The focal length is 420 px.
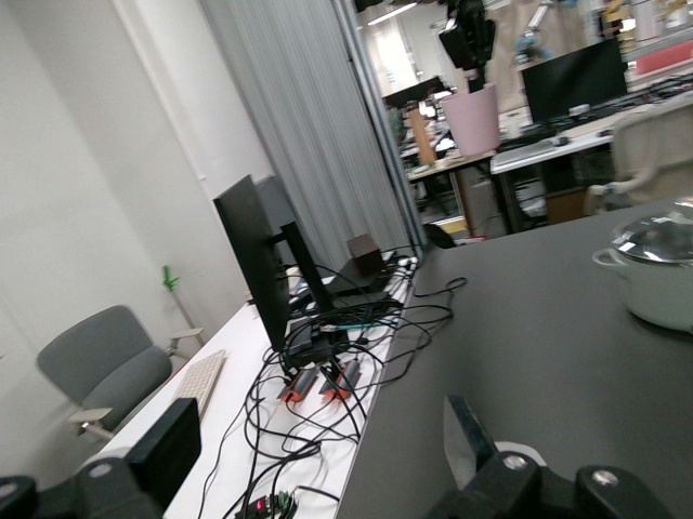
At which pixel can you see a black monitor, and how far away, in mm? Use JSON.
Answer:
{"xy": [255, 261], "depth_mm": 842}

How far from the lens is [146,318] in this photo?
248.1 centimetres

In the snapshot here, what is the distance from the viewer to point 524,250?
1.176 metres

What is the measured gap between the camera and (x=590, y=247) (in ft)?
3.473

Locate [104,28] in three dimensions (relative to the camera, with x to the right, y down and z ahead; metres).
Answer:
(-1.211, -1.164, 2.052)

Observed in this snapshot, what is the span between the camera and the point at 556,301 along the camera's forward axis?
35.31 inches

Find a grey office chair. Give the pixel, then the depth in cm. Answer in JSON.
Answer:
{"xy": [103, 362], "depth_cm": 180.2}

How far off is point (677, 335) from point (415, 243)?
83.1 cm

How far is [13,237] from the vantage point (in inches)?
75.88

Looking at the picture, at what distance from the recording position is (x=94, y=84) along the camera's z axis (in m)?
2.199

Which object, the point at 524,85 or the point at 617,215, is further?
the point at 524,85

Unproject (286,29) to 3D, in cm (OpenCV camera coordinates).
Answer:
(-35.3, -130.5, 231.7)

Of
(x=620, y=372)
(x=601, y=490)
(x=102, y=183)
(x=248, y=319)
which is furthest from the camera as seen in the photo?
(x=102, y=183)

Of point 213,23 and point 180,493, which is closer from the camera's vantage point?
point 180,493

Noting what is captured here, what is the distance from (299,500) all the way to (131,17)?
2.269 meters

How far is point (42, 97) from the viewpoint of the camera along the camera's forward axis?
219.7 centimetres

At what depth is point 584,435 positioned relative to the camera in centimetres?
57.8

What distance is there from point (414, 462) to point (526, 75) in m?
2.542

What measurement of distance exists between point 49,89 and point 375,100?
198.9 cm
